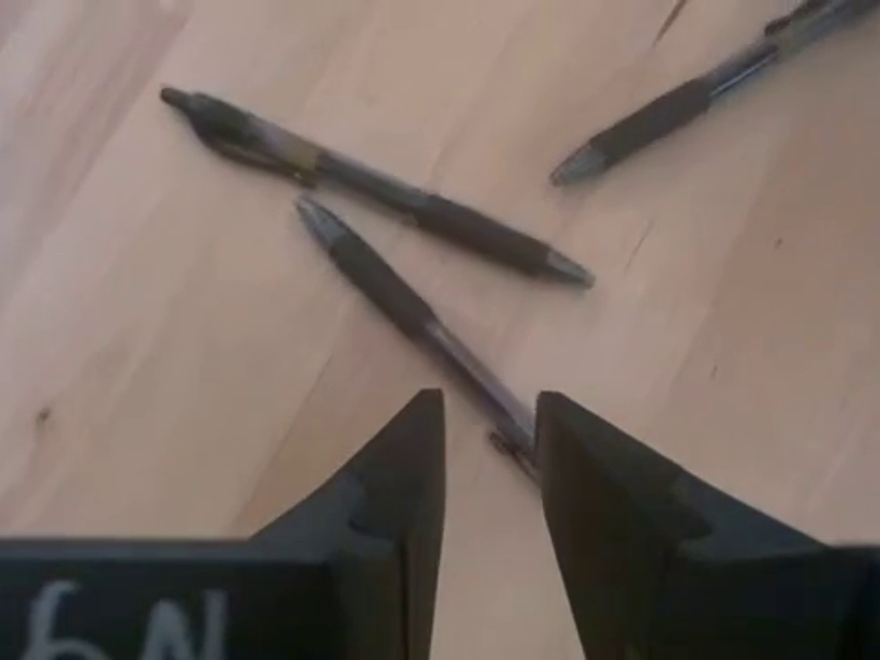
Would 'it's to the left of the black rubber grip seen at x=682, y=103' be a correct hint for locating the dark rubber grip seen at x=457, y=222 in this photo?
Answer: Yes.
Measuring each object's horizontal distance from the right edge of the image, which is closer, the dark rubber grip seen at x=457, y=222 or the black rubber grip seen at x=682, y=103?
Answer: The black rubber grip.
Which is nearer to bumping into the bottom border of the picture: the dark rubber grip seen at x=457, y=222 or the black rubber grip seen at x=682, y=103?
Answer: The dark rubber grip.
